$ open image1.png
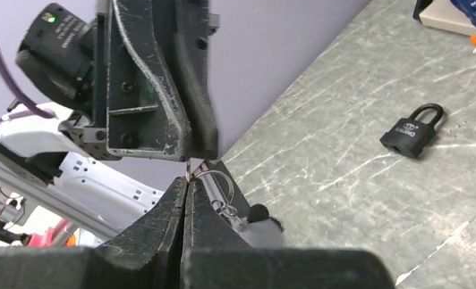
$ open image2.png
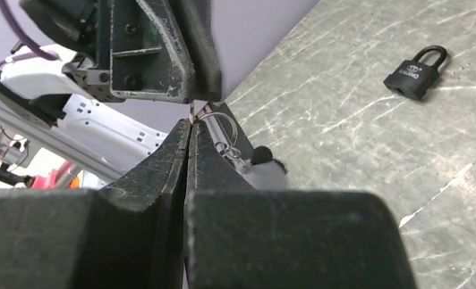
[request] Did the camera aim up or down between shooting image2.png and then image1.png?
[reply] up
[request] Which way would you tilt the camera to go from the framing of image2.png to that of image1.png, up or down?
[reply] up
